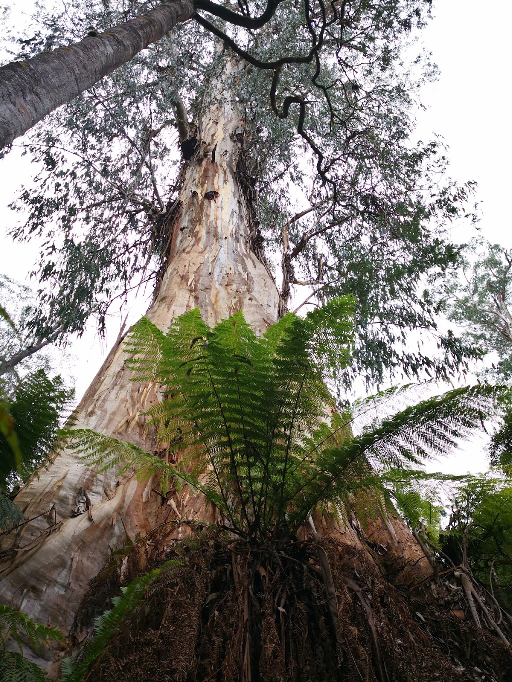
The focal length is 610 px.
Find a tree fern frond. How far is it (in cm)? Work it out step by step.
Location: (122, 456)
Endpoints: (62, 435), (204, 489)
Apparent span = sqrt((204 - 62)^2 + (489 - 435)^2) = 152 px
True span ≈ 85.0 cm
Depth = focal length * true span / apparent span = 610 * 85.0 / 152 = 341.1 cm
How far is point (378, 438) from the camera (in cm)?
312.9
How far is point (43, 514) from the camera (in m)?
3.860
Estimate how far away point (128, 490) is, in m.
4.160
